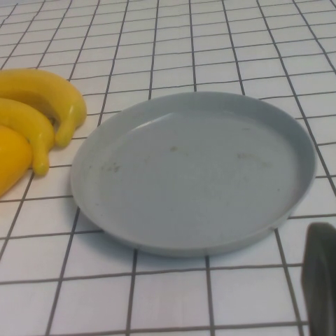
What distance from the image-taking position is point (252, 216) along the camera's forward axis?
30.5 cm

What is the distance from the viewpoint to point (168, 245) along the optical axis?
0.29 meters

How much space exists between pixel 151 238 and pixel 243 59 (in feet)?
0.91

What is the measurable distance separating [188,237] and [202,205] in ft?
0.10

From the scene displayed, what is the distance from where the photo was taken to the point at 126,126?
400 mm

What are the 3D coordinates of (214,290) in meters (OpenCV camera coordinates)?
(0.029, 0.077, 0.264)

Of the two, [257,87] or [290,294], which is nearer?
[290,294]

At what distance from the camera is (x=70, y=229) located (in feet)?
1.05

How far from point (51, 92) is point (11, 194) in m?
0.12

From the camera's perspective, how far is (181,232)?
30.2 centimetres

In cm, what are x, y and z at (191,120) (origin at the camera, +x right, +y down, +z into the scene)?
(2.3, -4.5, 40.6)

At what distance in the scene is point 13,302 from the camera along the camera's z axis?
278 millimetres

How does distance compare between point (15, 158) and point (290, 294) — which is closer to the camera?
point (290, 294)

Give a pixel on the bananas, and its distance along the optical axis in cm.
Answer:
(16, 105), 40.8 cm

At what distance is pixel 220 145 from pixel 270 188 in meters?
0.07

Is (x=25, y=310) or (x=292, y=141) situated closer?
(x=25, y=310)

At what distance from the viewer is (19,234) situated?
1.061ft

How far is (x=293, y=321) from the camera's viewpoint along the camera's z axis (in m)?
0.24
